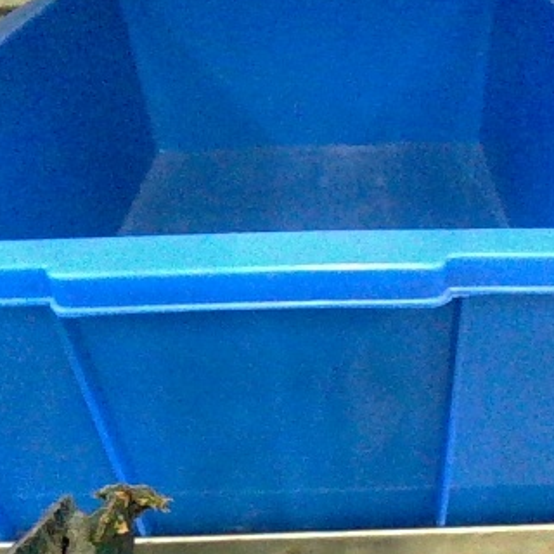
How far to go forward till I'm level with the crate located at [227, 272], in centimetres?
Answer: 11.5 cm.
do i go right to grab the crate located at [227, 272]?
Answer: Nope.
